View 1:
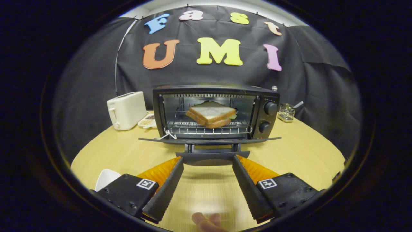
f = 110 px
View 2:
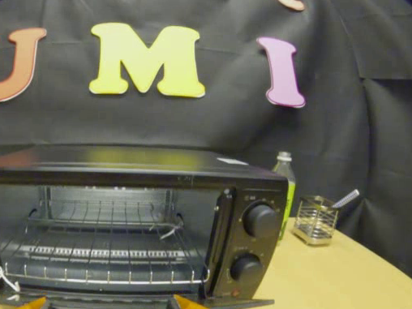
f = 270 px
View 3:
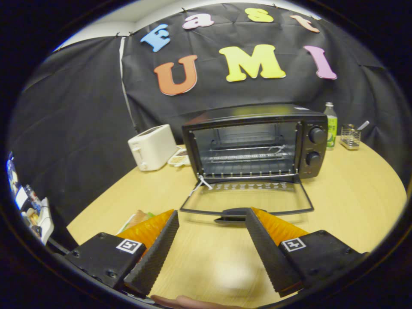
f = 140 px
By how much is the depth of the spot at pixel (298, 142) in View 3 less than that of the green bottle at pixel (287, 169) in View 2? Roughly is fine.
26 centimeters.
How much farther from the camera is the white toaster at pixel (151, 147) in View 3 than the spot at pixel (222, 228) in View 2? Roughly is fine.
25 centimeters.
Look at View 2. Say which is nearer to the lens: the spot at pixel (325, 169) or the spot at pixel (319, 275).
The spot at pixel (319, 275).
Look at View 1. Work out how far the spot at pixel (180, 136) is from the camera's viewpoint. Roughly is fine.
About 31 centimeters.
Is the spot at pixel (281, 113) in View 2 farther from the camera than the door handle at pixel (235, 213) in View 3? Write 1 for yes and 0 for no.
1
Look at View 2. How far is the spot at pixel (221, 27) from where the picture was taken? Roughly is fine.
About 89 centimeters.
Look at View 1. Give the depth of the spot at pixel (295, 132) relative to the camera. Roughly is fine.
About 39 centimeters.
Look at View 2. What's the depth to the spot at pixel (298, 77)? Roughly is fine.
About 94 centimeters.
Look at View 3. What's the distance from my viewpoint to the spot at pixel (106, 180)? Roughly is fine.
About 76 centimeters.
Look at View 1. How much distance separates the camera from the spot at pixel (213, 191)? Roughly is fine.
About 17 centimeters.
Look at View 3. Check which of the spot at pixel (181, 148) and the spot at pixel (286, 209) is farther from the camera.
The spot at pixel (181, 148).
